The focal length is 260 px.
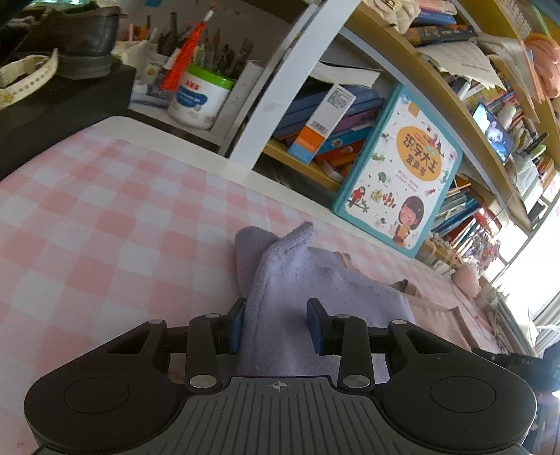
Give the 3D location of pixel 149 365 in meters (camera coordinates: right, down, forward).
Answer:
(-0.037, 0.035, 0.061)

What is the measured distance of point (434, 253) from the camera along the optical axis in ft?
1.91

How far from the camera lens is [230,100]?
1.273ft

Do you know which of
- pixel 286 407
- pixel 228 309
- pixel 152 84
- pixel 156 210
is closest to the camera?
pixel 286 407

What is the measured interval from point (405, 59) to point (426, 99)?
0.15 metres

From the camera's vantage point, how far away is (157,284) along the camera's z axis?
148 millimetres

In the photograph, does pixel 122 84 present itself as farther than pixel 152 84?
No

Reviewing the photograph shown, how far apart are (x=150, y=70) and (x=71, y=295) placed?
485 mm

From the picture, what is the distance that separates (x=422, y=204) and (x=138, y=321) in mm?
540

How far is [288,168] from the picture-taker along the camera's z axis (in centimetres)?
46.9

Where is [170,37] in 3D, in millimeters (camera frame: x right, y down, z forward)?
(-225, -418, 377)

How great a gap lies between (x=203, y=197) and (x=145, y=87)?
1.027ft

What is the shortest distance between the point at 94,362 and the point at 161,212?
16.2 centimetres

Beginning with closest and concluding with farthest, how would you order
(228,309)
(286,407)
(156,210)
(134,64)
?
(286,407) → (228,309) → (156,210) → (134,64)

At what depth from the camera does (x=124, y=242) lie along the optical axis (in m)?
0.15

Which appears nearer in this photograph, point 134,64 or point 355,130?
point 134,64

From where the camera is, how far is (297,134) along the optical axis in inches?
16.66

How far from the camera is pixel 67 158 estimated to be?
0.569 feet

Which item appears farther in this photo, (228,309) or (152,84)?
(152,84)

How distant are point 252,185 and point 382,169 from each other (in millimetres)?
247

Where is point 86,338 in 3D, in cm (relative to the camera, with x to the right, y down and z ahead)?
(-9.5, 4.7, 9.5)

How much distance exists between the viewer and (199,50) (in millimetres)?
382

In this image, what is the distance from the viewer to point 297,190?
0.46 m
